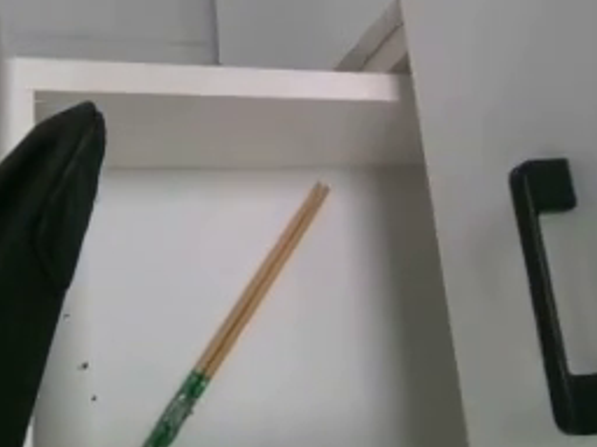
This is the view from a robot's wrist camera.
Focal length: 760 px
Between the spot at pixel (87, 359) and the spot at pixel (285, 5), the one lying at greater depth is the spot at pixel (285, 5).
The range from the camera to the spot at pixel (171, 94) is 40.4cm.
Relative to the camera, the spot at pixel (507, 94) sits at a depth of 32.3cm.
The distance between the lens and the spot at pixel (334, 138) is 49.2cm.
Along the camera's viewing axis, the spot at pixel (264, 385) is 51.2cm out.
